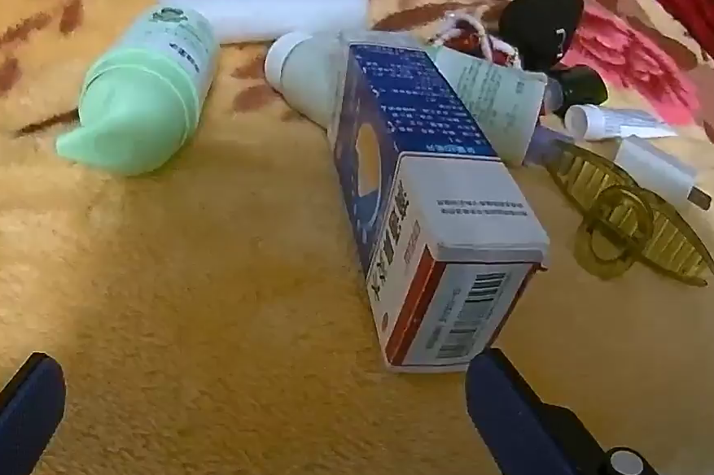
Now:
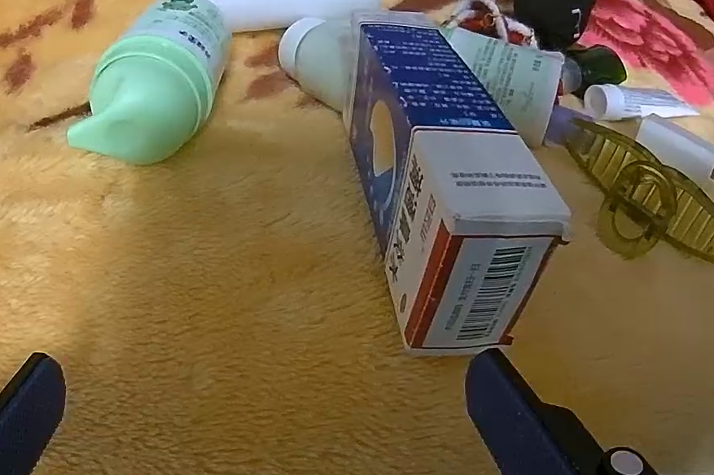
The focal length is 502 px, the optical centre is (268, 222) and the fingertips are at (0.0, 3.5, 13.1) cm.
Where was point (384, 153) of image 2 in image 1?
[369, 174]
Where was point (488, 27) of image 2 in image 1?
[473, 46]
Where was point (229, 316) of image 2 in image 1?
[216, 331]
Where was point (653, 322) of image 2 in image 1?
[629, 342]
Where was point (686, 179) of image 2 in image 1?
[663, 202]
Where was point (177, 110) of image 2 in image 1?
[165, 122]
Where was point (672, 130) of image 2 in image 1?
[651, 152]
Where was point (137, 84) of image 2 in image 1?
[126, 97]
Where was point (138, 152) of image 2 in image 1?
[126, 163]
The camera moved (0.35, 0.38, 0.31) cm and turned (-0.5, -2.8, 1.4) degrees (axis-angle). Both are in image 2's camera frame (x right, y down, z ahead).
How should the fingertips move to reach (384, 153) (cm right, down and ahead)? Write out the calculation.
In image 1: (369, 174)
Lens distortion: too large to triangulate
Depth by eye ≈ 14.3 cm
Right of the camera = (x - centre x) · depth / focal length = (384 - 268) · 14.3 / 502 = 3.3 cm
Down from the camera = (y - centre y) · depth / focal length = (153 - 222) · 14.3 / 502 = -2.0 cm
Offset = (right, down, depth) - fingertips = (3.3, -2.0, 14.3) - (0.0, 3.5, 13.1) = (3.3, -5.5, 1.2) cm
Between the fingers? no
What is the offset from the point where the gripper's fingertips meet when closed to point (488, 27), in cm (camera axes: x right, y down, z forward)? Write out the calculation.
In image 1: (473, 46)
Lens distortion: too large to triangulate
Depth by eye ≈ 23.3 cm
Right of the camera ≈ 11.6 cm
Down from the camera ≈ -10.3 cm
Offset = (right, down, depth) - fingertips = (11.6, -10.3, 23.3) - (0.0, 3.5, 13.1) = (11.6, -13.8, 10.2) cm
Between the fingers? no
